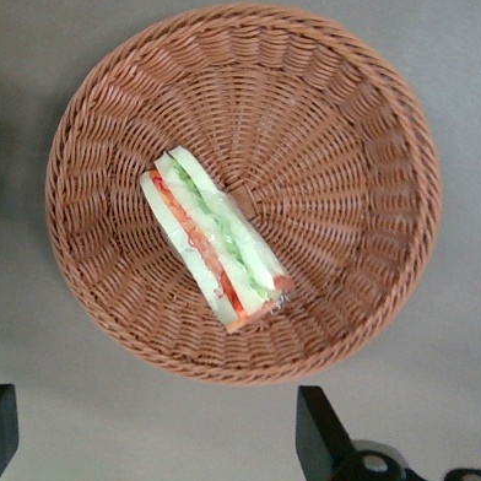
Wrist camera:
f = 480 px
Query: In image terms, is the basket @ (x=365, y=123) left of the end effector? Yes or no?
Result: no
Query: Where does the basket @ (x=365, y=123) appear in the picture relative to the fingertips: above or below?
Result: above
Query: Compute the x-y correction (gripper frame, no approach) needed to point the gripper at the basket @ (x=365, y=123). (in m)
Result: 0.140 to the right, 0.106 up
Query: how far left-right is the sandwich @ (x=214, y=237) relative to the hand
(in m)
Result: 0.025 to the right
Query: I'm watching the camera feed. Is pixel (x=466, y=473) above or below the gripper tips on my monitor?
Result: below
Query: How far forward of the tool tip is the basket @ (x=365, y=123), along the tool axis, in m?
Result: 0.211
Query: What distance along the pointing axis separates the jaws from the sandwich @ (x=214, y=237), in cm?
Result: 16.5
